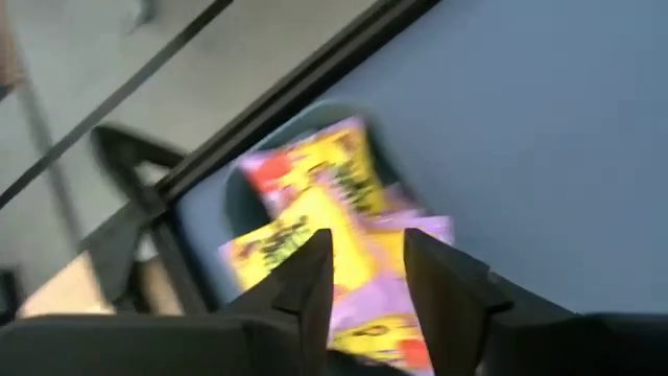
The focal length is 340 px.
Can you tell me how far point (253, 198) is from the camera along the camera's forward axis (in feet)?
0.651

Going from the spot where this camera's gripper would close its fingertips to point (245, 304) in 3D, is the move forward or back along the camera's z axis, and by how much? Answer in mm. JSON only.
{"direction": "back", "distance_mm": 48}

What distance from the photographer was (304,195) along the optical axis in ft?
0.564

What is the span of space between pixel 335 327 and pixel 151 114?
1.548 metres

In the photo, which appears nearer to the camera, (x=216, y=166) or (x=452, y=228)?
(x=452, y=228)

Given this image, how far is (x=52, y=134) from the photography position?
5.236ft

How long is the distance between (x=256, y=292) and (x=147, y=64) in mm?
1740

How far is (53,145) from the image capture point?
1.581m

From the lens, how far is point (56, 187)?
1.531 metres

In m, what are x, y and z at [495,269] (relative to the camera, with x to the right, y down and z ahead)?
(0.094, 0.047, 0.200)

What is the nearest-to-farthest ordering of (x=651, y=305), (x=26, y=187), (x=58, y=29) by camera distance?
(x=651, y=305) → (x=26, y=187) → (x=58, y=29)

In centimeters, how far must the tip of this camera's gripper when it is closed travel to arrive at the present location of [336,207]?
5.9

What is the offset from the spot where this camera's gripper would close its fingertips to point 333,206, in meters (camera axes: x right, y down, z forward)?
(-0.012, -0.012, 0.058)

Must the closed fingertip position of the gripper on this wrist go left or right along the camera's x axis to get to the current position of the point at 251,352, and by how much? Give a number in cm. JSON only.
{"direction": "left", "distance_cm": 1.9}

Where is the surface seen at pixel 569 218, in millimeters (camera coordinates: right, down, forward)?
(134, 16, 193)

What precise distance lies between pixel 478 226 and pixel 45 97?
2.159 m

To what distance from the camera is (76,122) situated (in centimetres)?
156.1

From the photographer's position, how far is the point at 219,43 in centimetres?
138.5

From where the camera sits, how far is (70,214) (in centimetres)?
147.6

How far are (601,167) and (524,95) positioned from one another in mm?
61

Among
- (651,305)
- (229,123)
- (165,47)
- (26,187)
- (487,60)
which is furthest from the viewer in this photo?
(26,187)

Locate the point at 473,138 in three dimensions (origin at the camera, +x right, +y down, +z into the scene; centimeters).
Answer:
(8.8, -3.4, 21.6)

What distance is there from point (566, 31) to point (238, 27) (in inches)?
55.17

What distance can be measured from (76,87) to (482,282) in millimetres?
2057

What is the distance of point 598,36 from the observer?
205 mm

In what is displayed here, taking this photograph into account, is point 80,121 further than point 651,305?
Yes

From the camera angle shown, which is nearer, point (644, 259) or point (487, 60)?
point (644, 259)
